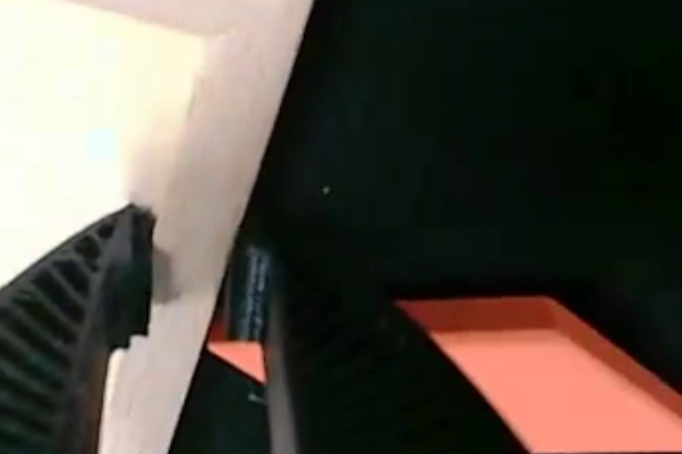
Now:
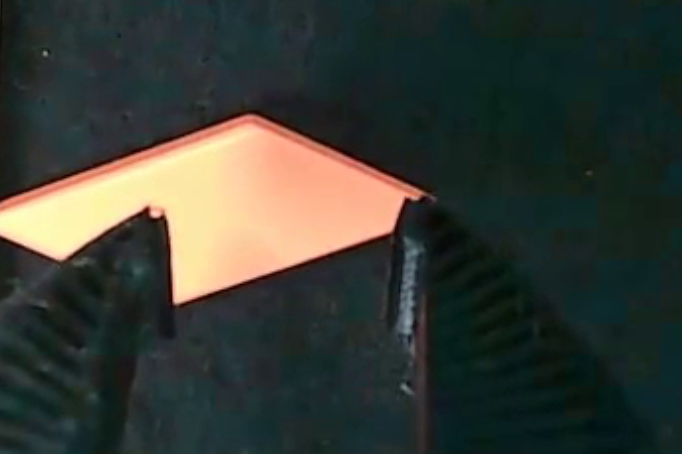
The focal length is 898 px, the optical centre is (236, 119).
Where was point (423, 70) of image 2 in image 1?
out of view
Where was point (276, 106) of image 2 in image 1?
[568, 278]
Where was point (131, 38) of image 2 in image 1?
[425, 191]
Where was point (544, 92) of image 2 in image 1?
out of view
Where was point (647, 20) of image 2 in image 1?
out of view
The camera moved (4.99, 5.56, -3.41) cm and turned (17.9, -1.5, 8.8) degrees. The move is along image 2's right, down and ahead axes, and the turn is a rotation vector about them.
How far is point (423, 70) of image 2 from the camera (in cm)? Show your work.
Match in image 1: out of view, so can't triangulate
Depth by eye ≈ 14.8 cm
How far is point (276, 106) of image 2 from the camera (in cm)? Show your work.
Match in image 1: (568, 278)
Lens distortion: small
Corrected for the turn = (568, 278) rotated by (-17.9, 1.5, -8.8) degrees = (678, 533)
Disparity in y = 533 − 106 = 427 px
Pixels from centre = 533 − 119 = 414 px
Depth = (focal length × move down − pixels from centre × move ahead) / disparity = (898 × 5.56 − 414 × (-3.41)) / 427 = (4992.88 − (-1411.74)) / 427 = 6404.62 / 427 = 15.0 cm
